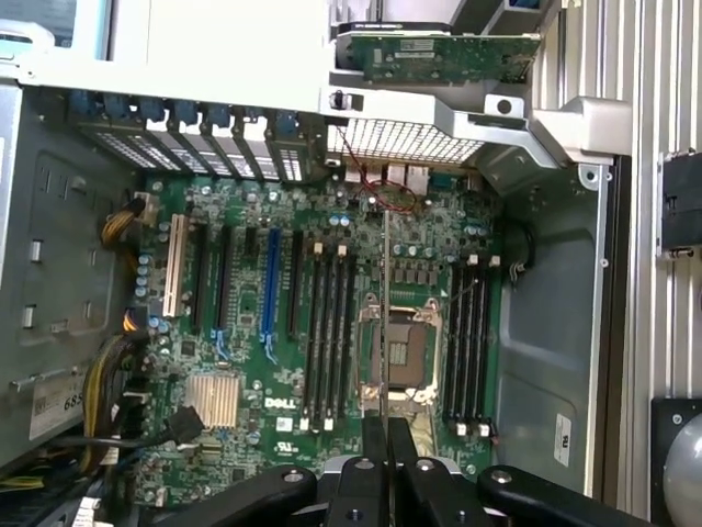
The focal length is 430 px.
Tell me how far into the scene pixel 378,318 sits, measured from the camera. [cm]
38.6
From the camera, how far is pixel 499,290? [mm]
397
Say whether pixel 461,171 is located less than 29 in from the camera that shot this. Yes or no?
yes
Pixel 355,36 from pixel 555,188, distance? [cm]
18.9
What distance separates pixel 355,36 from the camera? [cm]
33.4
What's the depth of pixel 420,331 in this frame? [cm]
38.9
